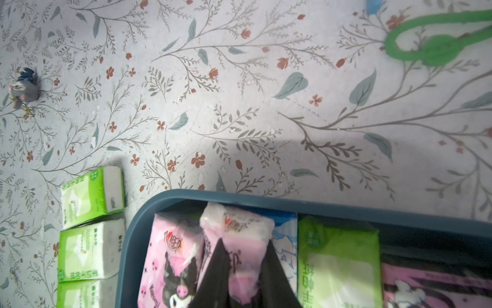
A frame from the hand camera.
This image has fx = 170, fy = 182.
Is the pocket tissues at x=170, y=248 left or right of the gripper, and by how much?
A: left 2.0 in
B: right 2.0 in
A
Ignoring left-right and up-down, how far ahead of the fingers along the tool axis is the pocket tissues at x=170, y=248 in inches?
0.6 in
